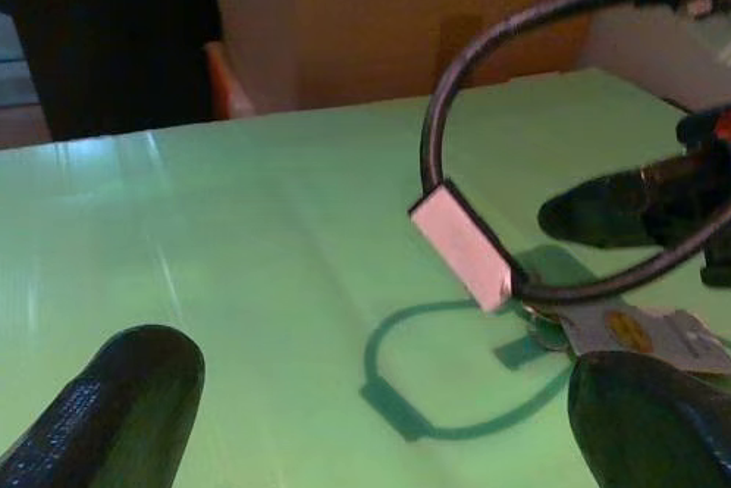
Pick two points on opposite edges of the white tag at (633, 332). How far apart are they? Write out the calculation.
Physical span: about 8.1 cm
Opposite edges: (561, 320), (723, 347)
Apparent span = sqrt((723 - 561)^2 + (347 - 320)^2) = 164 px
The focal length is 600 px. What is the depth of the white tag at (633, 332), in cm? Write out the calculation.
Distance from the camera = focal length * physical span / apparent span = 600 * 8.1 / 164 = 29.6 cm
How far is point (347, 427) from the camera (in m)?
0.243
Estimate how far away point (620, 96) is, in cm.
52.8
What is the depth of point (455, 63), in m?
0.166
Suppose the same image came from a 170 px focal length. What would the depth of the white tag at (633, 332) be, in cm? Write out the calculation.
Distance from the camera = focal length * physical span / apparent span = 170 * 8.1 / 164 = 8.4 cm
